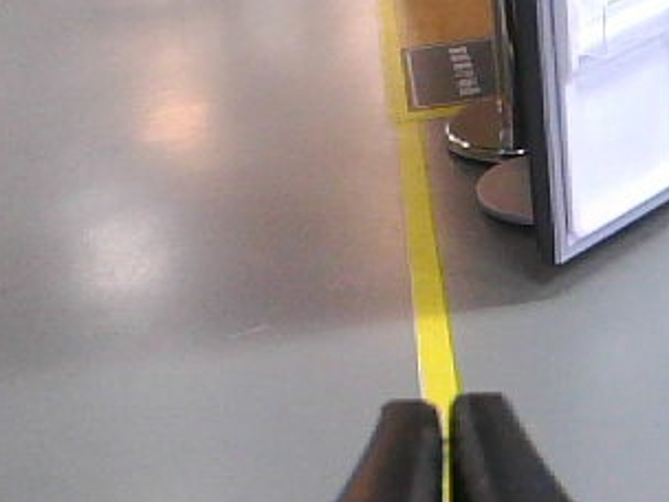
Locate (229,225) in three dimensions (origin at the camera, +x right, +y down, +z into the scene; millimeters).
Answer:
(-209, -51, 2212)

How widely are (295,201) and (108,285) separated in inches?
16.10

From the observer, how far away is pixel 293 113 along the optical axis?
105.66 inches

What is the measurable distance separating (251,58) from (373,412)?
1708mm

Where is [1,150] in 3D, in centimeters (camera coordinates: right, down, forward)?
(-81.9, -25.0, 278.7)

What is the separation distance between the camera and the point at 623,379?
1.556 metres

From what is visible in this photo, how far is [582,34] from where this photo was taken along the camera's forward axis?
1.594 meters

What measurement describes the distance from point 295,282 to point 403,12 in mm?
1508

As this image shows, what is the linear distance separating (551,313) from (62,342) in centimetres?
83.9

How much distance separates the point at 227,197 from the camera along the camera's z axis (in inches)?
91.62

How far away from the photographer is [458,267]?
1910 mm

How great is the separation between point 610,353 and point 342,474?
0.446m

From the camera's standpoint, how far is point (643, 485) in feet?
4.506

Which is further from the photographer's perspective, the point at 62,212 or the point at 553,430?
the point at 62,212

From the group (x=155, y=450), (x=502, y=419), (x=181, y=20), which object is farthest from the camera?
(x=181, y=20)

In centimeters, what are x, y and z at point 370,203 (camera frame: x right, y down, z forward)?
(7.2, -9.5, 218.8)

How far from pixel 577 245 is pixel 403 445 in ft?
5.565

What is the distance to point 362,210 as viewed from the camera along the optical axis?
7.107 ft

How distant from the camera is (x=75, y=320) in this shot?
200.1cm

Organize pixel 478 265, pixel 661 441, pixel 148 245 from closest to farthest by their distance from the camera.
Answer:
pixel 661 441, pixel 478 265, pixel 148 245

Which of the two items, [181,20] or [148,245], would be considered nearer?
[148,245]

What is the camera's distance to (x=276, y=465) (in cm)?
154.3

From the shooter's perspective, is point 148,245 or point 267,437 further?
point 148,245
